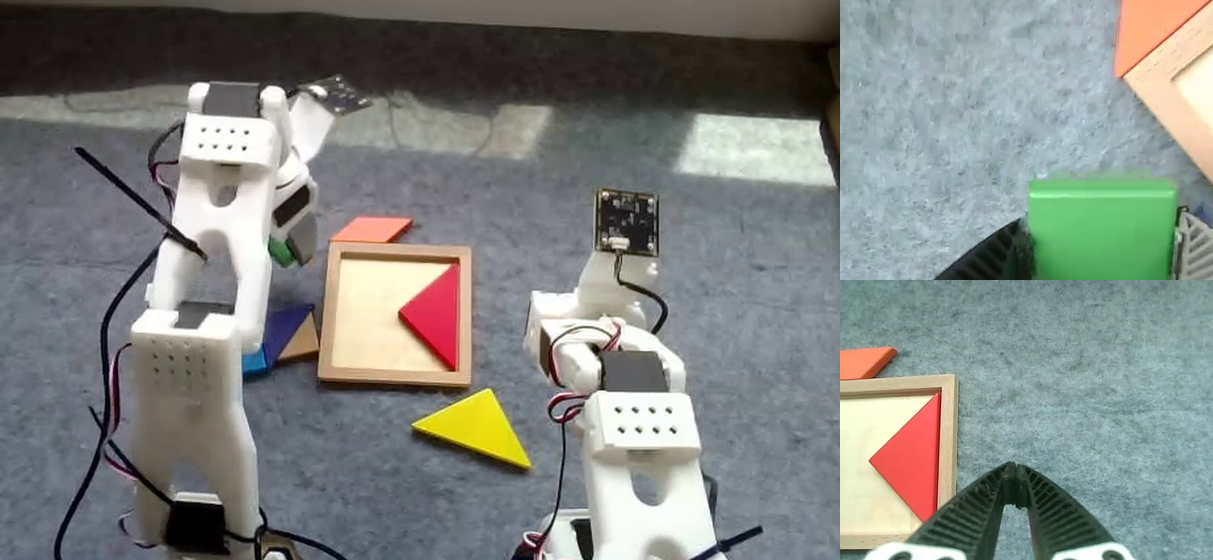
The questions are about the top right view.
the spot at 849,70 distance to camera (cm): 16
estimated depth of the spot at 1140,72 (cm): 14
depth reading for the spot at 1126,124 (cm): 15
range to the spot at 962,163 (cm): 16
